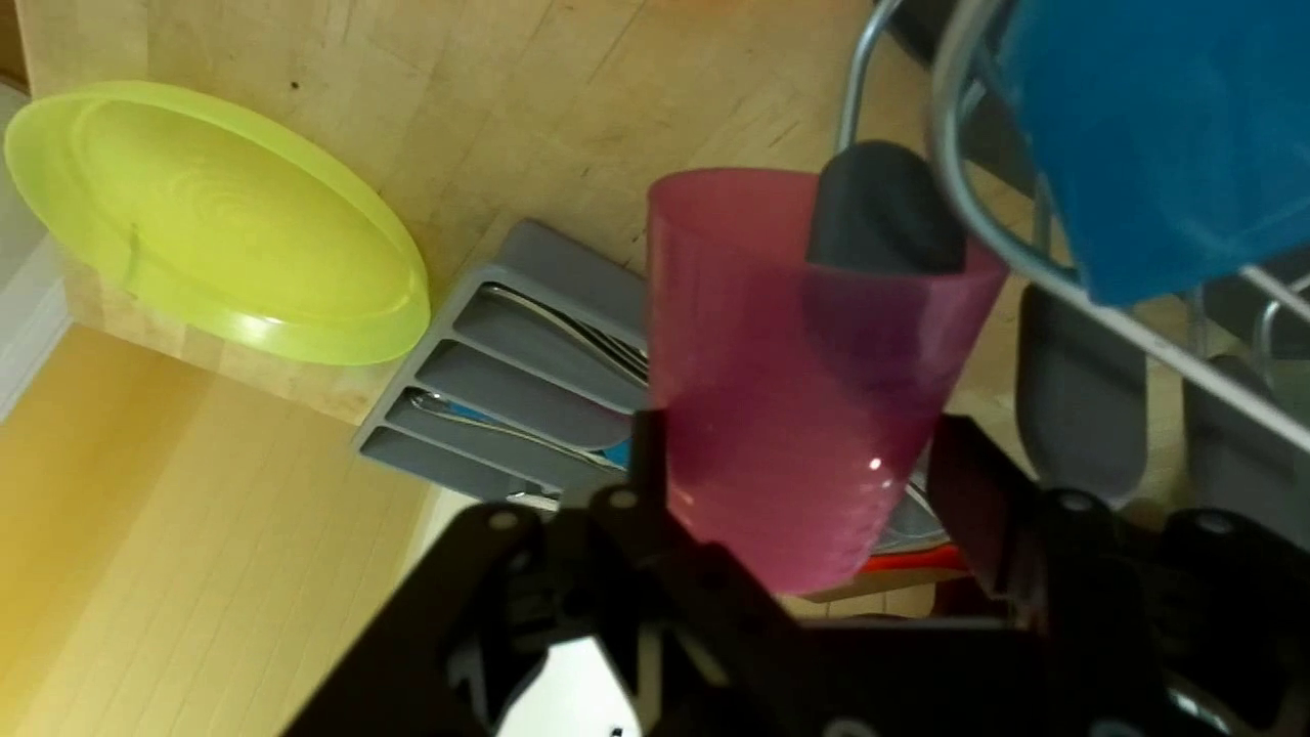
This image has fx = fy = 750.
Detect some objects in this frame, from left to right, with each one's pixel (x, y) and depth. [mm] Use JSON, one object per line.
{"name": "yellow plastic plate", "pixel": [225, 221], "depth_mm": 375}
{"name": "gray cutlery tray", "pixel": [395, 430], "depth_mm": 496}
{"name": "metal wire dish rack", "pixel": [963, 72], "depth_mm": 109}

